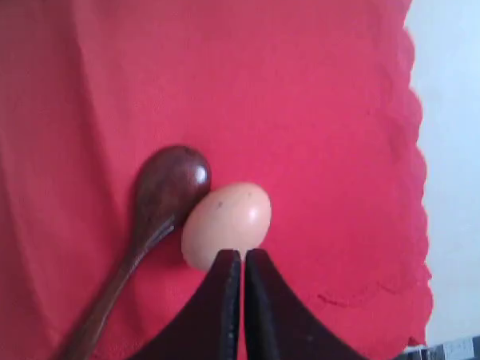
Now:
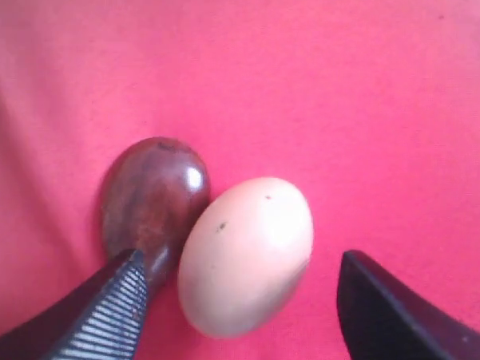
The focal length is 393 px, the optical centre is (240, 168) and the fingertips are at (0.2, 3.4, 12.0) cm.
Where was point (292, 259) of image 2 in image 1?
[256, 232]
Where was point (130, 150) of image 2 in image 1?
[164, 149]
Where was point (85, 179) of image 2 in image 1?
[132, 162]
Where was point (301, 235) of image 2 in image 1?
[264, 219]
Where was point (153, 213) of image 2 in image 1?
[174, 191]
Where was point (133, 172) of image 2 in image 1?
[166, 163]
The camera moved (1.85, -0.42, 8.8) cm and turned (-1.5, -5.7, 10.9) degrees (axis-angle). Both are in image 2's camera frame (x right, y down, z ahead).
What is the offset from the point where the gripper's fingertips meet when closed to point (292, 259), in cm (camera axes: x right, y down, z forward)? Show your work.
Same point in image 1: (256, 232)
Lens distortion: small
With the camera's turn undone = (256, 232) rotated by (1.5, 5.7, -10.9) degrees = (306, 214)
Disparity in y = 214 − 259 = -45 px
Pixels from centre = 214 − 168 = 46 px
Depth = (focal length × move down − pixels from centre × move ahead) ÷ disparity = (393 × (-0.42) − 46 × 8.8) ÷ (-45) = (-165.06 − 404.8) ÷ (-45) = -569.86 ÷ (-45) = 12.7 cm
Right of the camera = (x − centre x) × depth ÷ focal length = (292 − 240) × 12.7 ÷ 393 = 1.7 cm
Down from the camera = (y − centre y) × depth ÷ focal length = (259 − 168) × 12.7 ÷ 393 = 2.9 cm
Offset = (right, down, depth) − fingertips = (1.7, 2.9, 12.7) − (0.2, 3.4, 12.0) = (1.5, -0.5, 0.7) cm
If I closed now, would that point be between the fingertips? maybe
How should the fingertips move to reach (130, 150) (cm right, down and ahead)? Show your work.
Same point in image 1: (164, 149)
Lens distortion: small
With the camera's turn undone = (164, 149) rotated by (1.5, 5.7, -10.9) degrees = (200, 150)
Disparity in x = 200 − 130 = 70 px
Pixels from centre = 200 − 240 = -40 px
Depth = (focal length × move right − pixels from centre × move ahead) ÷ disparity = (393 × 1.85 − (-40) × 8.8) ÷ 70 = (727.05 − (-352)) ÷ 70 = 1079.05 ÷ 70 = 15.4 cm
Right of the camera = (x − centre x) × depth ÷ focal length = (130 − 240) × 15.4 ÷ 393 = -4.3 cm
Down from the camera = (y − centre y) × depth ÷ focal length = (150 − 168) × 15.4 ÷ 393 = -0.7 cm
Offset = (right, down, depth) − fingertips = (-4.3, -0.7, 15.4) − (0.2, 3.4, 12.0) = (-4.5, -4.1, 3.4) cm
If I closed now, would that point be between the fingertips? no
